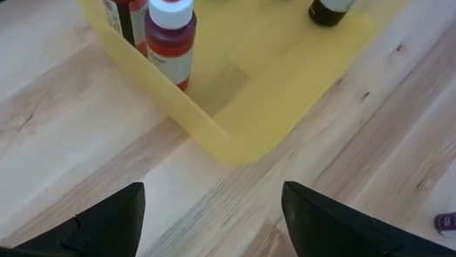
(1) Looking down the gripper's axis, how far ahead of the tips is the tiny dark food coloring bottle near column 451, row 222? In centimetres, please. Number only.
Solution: 9.3
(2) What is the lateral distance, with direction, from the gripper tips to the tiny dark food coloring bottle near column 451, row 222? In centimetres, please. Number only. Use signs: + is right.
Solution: +19.6
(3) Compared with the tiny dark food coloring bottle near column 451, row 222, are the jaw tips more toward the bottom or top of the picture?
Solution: top
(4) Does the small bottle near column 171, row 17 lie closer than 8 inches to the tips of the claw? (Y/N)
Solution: Y
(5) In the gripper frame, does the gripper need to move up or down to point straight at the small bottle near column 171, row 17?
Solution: up
